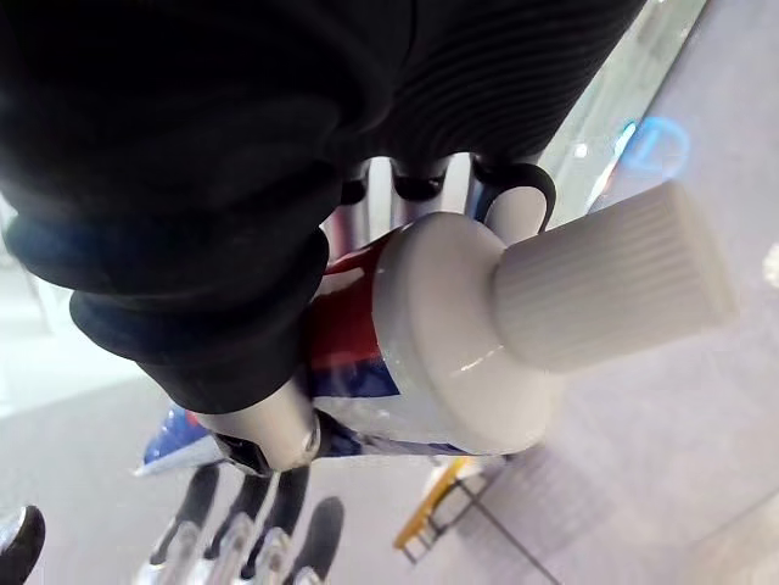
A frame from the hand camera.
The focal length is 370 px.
To grasp the white cap seen at (x=609, y=282), the gripper must open about 24 mm.
